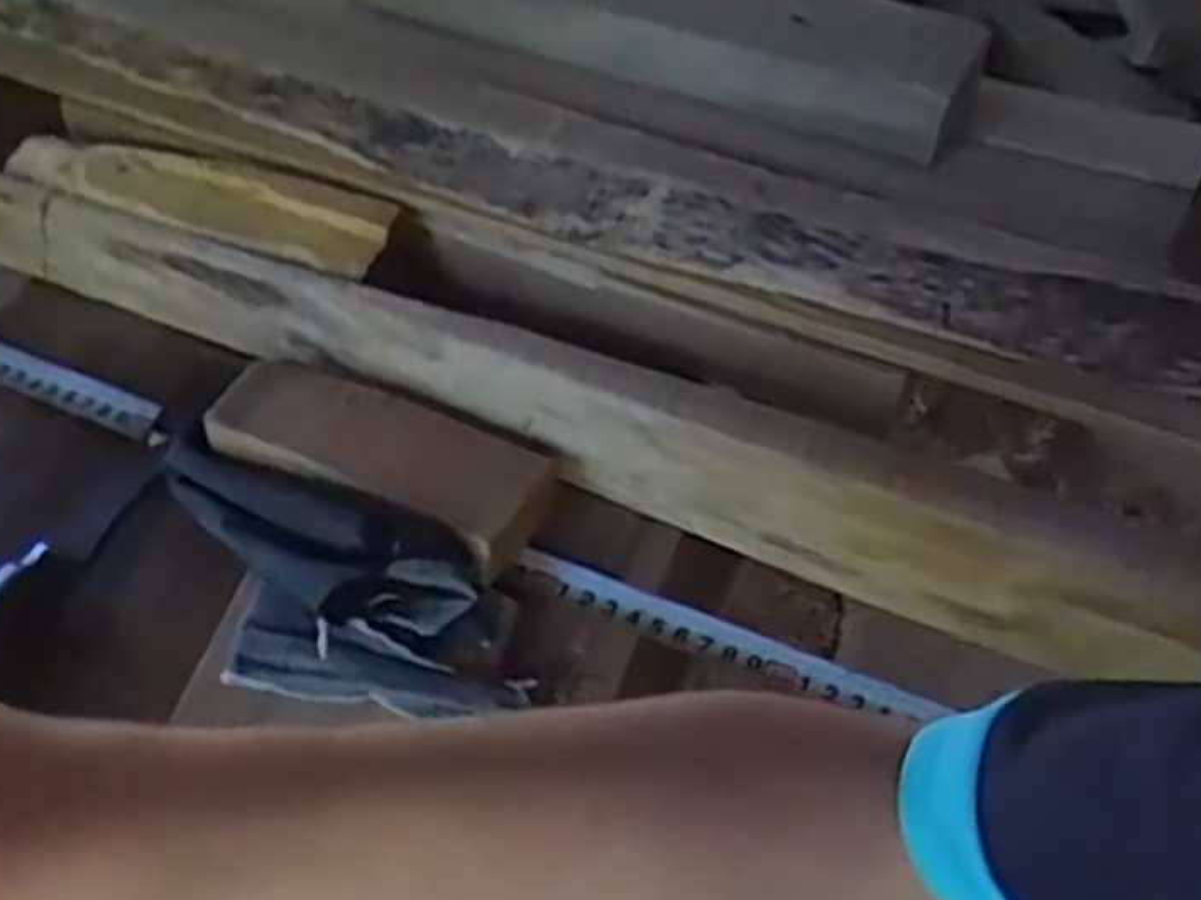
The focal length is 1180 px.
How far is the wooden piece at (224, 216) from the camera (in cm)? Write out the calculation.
Edge pixels: (23, 141), (385, 246)
Physical size ≈ 17.8 cm
Size in pixels = √((385 - 23)² + (246 - 141)²) = 377 px
Depth = focal length · physical size / size in pixels = 1180 · 17.8 / 377 = 55.7 cm
